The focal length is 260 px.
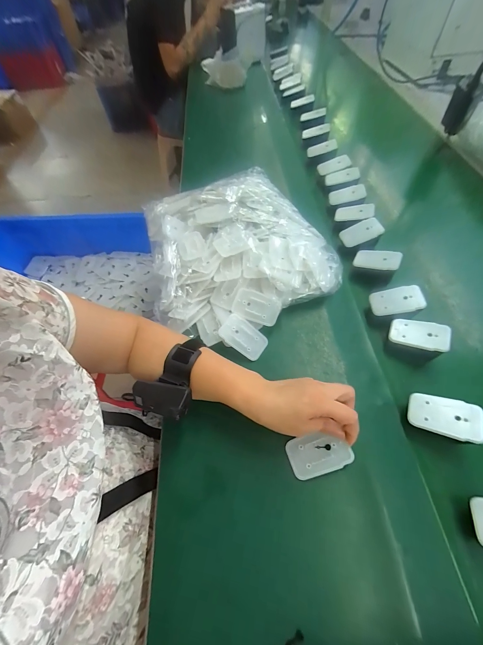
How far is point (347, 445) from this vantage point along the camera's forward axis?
0.296 meters

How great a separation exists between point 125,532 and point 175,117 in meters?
1.290

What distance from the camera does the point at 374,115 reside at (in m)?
0.840

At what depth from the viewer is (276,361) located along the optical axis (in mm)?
380

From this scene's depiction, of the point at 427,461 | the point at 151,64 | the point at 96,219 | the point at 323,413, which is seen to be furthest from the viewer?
the point at 151,64

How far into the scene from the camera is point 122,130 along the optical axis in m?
1.695

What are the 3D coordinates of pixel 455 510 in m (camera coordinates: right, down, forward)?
(0.233, 0.205, 0.285)

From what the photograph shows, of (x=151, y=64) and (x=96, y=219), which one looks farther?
(x=151, y=64)

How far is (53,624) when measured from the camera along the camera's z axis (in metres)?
0.177

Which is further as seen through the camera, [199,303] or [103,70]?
[103,70]

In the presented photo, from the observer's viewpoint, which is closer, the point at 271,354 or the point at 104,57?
the point at 271,354

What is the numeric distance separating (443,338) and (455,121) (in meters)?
0.560

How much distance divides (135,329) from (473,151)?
76.5 centimetres

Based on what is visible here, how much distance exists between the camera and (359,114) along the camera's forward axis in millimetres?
869

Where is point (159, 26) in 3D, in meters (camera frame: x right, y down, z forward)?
(-0.257, -0.920, 0.816)

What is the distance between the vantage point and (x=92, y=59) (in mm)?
1517

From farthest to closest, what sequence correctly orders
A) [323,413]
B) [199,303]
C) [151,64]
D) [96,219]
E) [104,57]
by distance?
1. [104,57]
2. [151,64]
3. [96,219]
4. [199,303]
5. [323,413]

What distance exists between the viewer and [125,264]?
730 millimetres

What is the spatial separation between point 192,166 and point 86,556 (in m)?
1.280

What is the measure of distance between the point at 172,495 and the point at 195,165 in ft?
3.969

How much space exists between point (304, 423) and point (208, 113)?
107.1 cm

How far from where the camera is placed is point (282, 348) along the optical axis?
0.386m

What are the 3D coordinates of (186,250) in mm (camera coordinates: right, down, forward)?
(-90, -118, 427)
